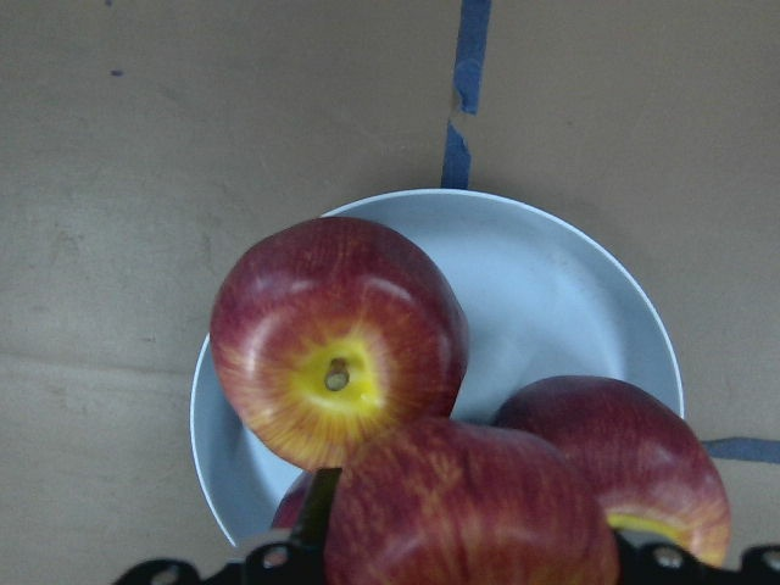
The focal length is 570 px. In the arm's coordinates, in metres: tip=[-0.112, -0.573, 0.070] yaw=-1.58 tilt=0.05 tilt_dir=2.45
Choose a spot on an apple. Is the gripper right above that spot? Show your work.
Apple: at (653, 478)
Spot straight below the gripper: (427, 408)
Error right in the picture ≈ 0.062 m
Error up in the picture ≈ 0.004 m
Picture right, in the arm's axes = (cos(yaw), sin(yaw)) = (cos(-1.58), sin(-1.58)) = (-0.009, -1.000)
Picture up, in the arm's axes = (-sin(yaw), cos(yaw)) = (1.000, -0.009)
Move = error right * picture right + error up * picture up = 0.062 * (-0.009, -1.000) + 0.004 * (1.000, -0.009) = (0.003, -0.062) m
Goal = tip + move = (-0.112, -0.573) + (0.003, -0.062) = (-0.109, -0.635) m
Distance to move = sqrt(0.003^2 + (-0.062)^2) = 0.062 m
Lined up (within 0.02 m)? 0.062 >= 0.02, so no
